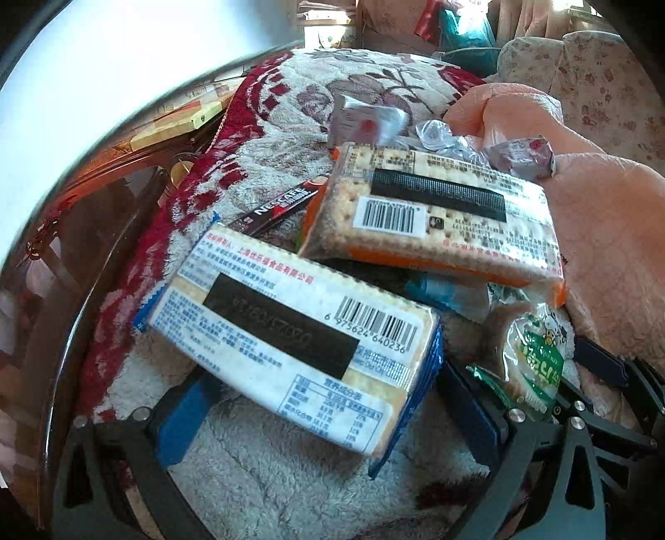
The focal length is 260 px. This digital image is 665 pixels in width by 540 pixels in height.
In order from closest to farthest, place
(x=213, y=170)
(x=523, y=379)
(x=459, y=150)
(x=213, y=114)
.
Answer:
(x=523, y=379), (x=459, y=150), (x=213, y=170), (x=213, y=114)

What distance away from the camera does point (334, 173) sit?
104mm

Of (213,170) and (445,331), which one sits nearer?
(445,331)

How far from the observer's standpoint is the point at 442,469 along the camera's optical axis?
0.077m

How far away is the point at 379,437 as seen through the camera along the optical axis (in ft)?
0.228

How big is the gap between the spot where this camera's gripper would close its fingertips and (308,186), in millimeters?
115

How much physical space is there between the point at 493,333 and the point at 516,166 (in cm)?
16.7

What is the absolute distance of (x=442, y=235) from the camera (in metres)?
0.087

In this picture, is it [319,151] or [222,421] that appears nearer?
[222,421]

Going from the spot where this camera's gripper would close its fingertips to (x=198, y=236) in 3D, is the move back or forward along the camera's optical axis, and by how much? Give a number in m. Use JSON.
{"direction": "forward", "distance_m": 0.031}

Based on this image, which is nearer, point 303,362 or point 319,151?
point 303,362

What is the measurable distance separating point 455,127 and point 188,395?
0.400 m

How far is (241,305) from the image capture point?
8.8 centimetres

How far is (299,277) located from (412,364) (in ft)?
0.164

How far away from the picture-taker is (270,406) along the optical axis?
0.075 metres

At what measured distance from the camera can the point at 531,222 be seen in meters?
0.083

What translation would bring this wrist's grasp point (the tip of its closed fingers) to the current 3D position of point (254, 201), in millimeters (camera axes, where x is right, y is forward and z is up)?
(-55, 49, 99)

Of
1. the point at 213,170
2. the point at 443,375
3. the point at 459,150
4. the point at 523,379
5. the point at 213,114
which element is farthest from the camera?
the point at 213,114

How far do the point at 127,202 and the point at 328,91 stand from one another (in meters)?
0.315

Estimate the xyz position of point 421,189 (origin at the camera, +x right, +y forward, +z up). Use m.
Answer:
(0.038, 0.094, 0.040)

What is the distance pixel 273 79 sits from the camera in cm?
31.2

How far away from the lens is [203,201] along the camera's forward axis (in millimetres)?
189

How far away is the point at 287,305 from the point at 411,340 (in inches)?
1.74

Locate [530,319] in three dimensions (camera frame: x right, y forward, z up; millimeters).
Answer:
(88, 86, -14)

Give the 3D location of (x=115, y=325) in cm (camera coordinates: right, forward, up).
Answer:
(-13.3, 11.7, -2.4)

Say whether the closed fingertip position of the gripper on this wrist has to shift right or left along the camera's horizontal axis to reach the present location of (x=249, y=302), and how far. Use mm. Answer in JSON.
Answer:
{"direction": "left", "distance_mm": 28}

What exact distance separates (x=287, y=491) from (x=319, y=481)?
1.3 centimetres
